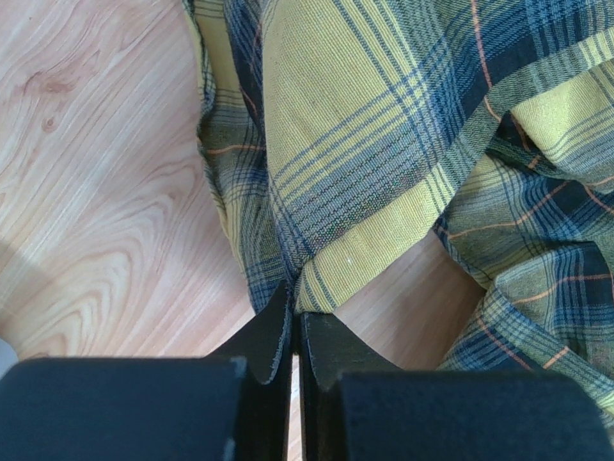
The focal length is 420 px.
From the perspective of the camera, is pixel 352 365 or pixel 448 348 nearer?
pixel 352 365

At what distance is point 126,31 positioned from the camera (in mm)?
212

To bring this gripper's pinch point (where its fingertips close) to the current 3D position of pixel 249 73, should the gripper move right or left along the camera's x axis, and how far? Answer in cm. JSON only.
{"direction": "left", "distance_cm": 2.6}

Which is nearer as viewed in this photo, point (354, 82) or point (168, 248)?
point (354, 82)

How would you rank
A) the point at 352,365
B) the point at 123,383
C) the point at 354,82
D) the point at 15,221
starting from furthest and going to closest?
the point at 15,221 → the point at 354,82 → the point at 352,365 → the point at 123,383

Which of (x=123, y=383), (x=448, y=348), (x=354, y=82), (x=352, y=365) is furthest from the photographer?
(x=448, y=348)

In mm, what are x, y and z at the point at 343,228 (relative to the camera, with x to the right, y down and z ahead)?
(11, -1, 131)

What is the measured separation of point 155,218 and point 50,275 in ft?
0.236

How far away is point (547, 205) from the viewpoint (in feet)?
0.785

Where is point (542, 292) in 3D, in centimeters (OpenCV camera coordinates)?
(14.0, 3.7, 24.8)

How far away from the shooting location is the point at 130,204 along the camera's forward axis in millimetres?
234

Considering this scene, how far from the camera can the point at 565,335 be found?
0.823ft

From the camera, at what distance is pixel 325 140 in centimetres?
12.8

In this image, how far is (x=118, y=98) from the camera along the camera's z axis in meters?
0.219

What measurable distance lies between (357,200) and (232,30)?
0.431 ft

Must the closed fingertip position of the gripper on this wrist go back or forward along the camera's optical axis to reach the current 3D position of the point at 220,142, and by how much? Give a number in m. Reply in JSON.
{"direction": "forward", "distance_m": 0.076}

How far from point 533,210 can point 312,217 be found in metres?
0.170

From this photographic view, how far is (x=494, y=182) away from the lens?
0.234 meters

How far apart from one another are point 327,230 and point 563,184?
0.570 ft

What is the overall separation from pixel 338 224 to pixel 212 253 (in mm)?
132

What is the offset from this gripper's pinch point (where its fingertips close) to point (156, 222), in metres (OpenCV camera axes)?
(-0.083, -0.025, 0.088)

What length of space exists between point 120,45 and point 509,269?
249mm

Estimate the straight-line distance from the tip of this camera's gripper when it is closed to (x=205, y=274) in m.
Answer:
0.114

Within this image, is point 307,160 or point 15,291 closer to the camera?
point 307,160

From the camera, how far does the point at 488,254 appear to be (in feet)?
0.829

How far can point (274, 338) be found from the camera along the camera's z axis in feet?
0.291

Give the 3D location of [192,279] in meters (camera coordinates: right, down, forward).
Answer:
(-0.069, 0.029, 0.248)
